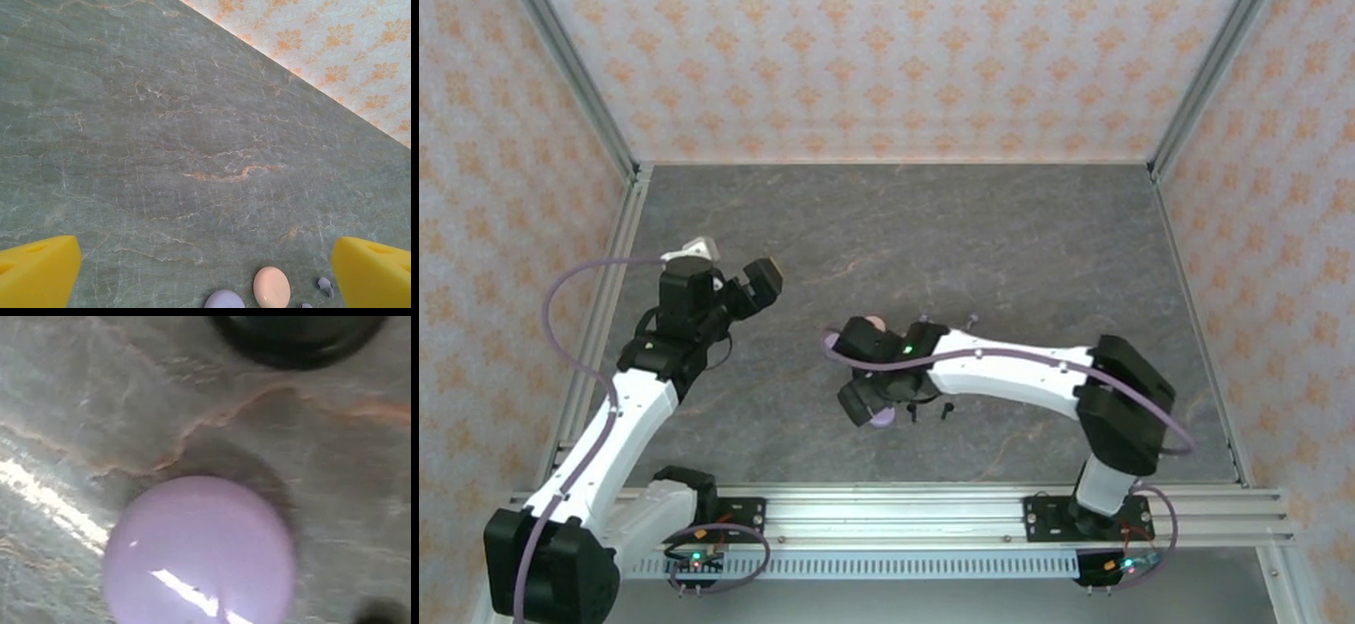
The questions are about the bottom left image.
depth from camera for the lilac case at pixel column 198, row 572 14.8 cm
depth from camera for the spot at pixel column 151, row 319 15.3 cm
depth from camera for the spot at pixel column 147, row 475 16.3 cm
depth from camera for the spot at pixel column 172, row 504 15.1 cm
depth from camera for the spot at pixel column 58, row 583 17.2 cm
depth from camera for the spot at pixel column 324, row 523 16.3 cm
